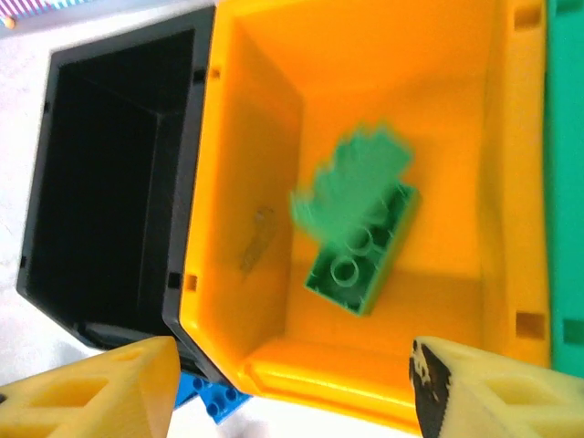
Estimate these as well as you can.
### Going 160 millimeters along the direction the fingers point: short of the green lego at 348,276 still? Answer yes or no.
No.

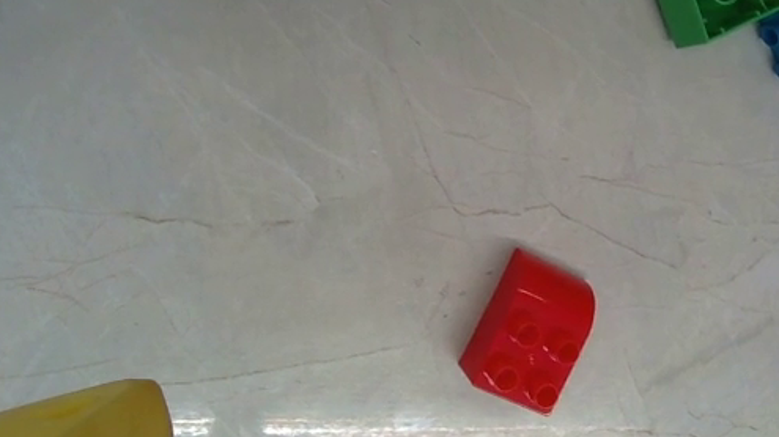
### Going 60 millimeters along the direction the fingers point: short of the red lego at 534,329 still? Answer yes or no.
Yes.

